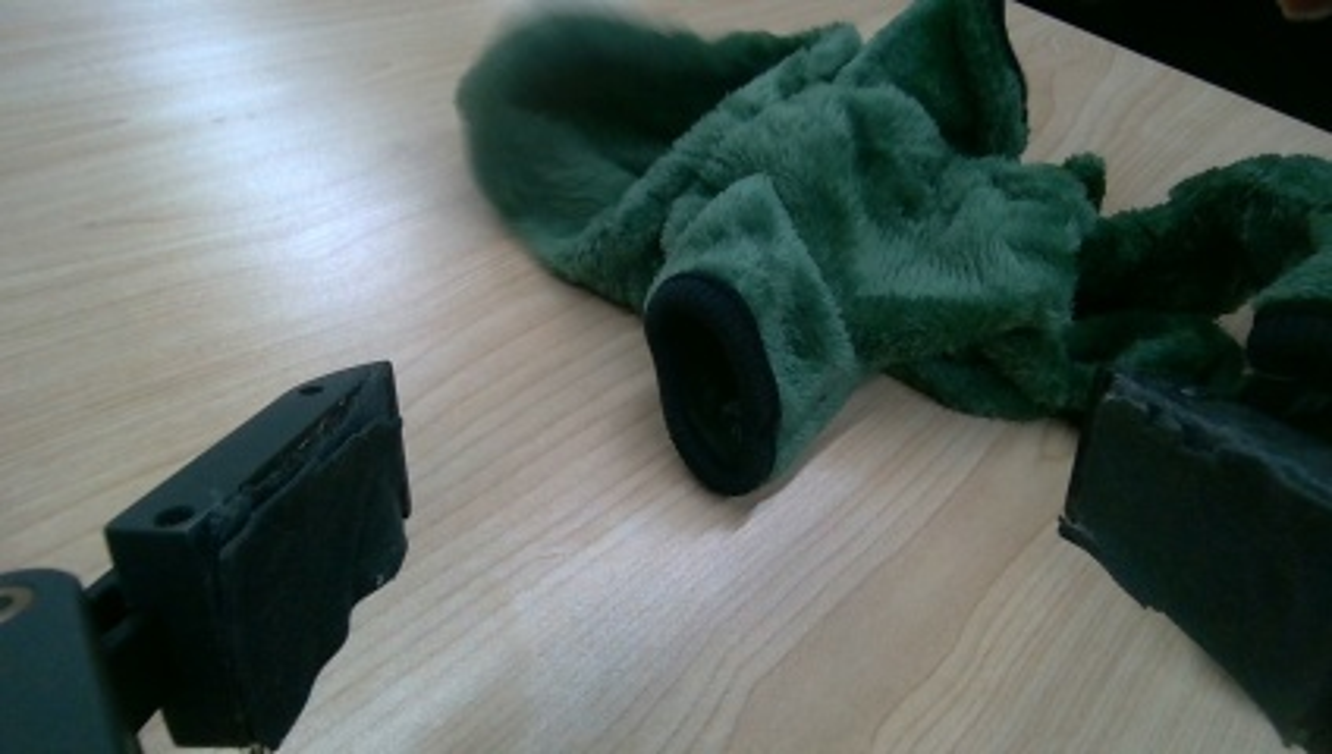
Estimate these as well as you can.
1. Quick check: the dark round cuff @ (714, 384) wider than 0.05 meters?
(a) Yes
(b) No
b
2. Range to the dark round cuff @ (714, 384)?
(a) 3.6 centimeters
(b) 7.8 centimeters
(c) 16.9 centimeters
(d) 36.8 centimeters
c
